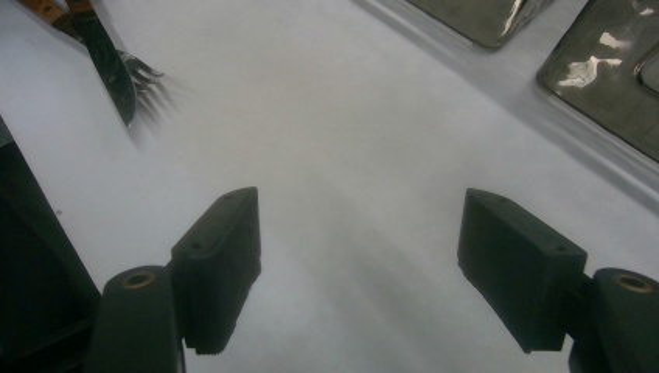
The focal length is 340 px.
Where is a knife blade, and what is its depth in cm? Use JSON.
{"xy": [106, 58], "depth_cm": 19.7}
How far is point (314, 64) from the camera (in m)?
0.21
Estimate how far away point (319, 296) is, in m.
0.15
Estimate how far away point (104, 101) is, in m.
0.20
